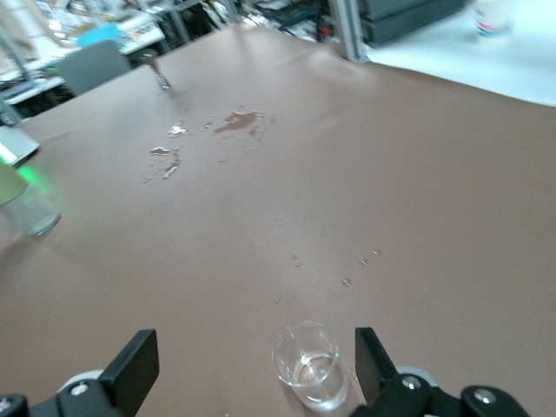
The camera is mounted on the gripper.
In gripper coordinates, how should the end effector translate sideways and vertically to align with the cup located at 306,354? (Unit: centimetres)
right: 3.6 centimetres, then down: 8.7 centimetres
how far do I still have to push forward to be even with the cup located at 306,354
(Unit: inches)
5.2 inches
